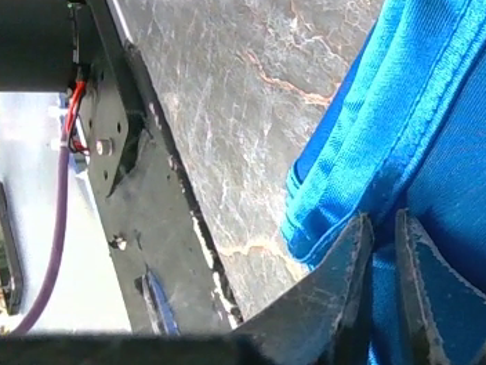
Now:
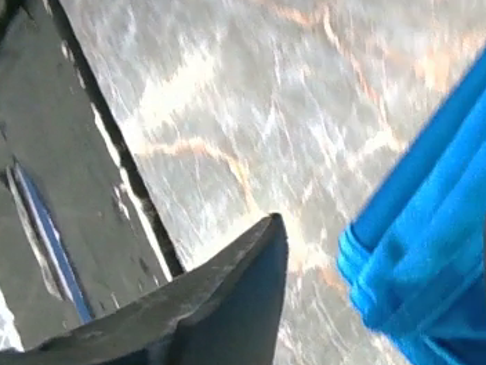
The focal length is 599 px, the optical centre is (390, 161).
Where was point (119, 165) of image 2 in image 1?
[212, 268]
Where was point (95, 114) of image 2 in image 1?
[194, 220]
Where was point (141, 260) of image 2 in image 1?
hidden
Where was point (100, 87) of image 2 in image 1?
[195, 194]
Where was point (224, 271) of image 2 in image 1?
on the gripper
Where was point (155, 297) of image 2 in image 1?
on the gripper
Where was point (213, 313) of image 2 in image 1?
on the gripper
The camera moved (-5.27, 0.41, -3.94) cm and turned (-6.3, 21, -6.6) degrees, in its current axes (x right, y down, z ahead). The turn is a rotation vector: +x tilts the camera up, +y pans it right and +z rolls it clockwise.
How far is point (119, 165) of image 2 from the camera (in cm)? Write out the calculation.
In image 1: (212, 268)
Lens distortion: small
Corrected for the turn = (212, 268) rotated by (6.3, -21, 6.6) degrees = (-76, 176)
Shift in x = -76 − 119 = -195 px
Pixels from centre = -76 − 390 = -466 px
Depth = (focal length × move right − pixels from centre × move ahead) / shift = (599 × (-5.27) − (-466) × (-3.94)) / (-195) = (-3156.73 − 1836.04) / (-195) = -4992.77 / (-195) = 25.6 cm
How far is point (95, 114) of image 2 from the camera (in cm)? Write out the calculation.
In image 1: (194, 220)
Lens distortion: small
Corrected for the turn = (194, 220) rotated by (6.3, -21, 6.6) degrees = (-99, 116)
Shift in x = -99 − 95 = -194 px
Pixels from centre = -99 − 390 = -489 px
Depth = (focal length × move right − pixels from centre × move ahead) / shift = (599 × (-5.27) − (-489) × (-3.94)) / (-194) = (-3156.73 − 1926.66) / (-194) = -5083.39 / (-194) = 26.2 cm
